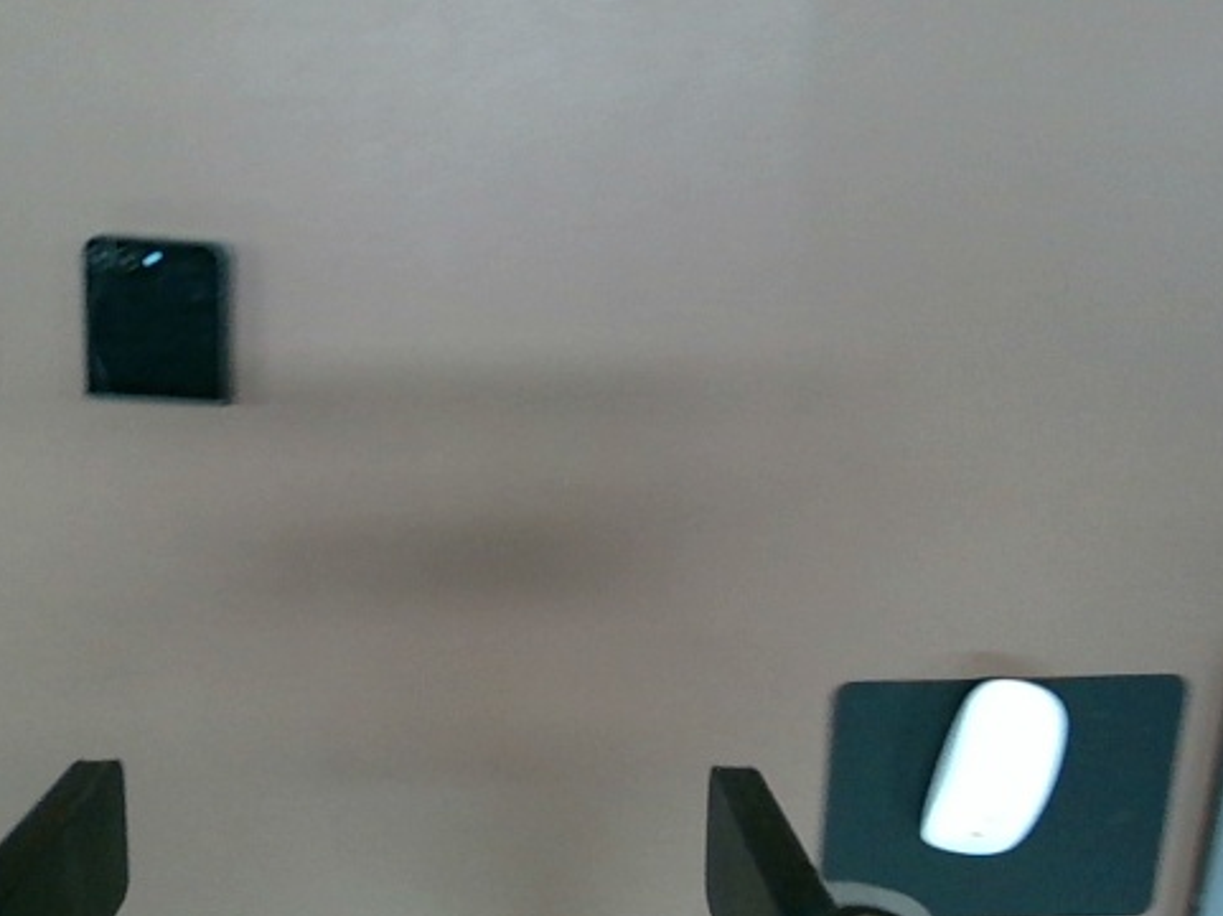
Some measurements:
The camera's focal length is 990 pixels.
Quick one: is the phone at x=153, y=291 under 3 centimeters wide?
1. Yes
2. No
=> 2
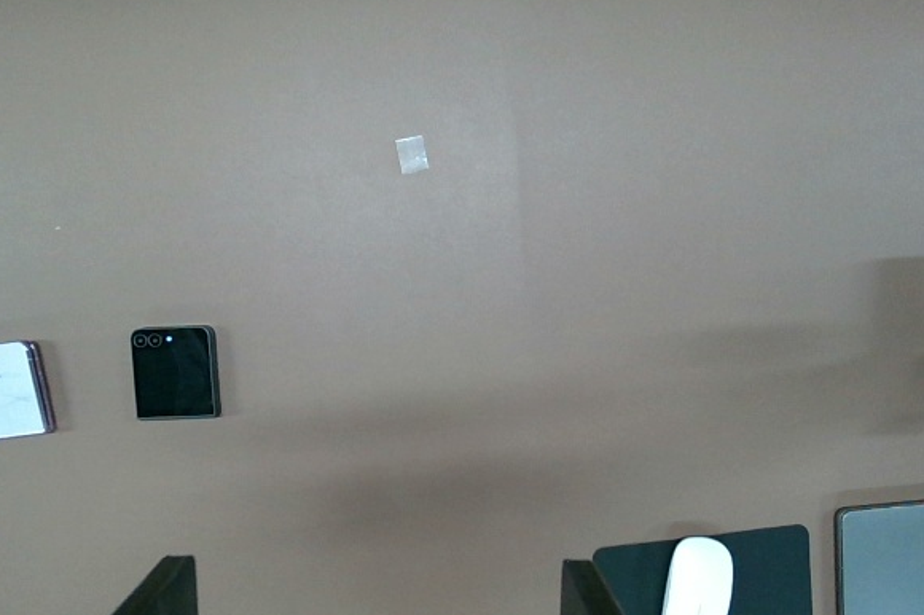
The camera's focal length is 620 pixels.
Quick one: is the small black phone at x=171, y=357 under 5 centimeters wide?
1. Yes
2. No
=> 2
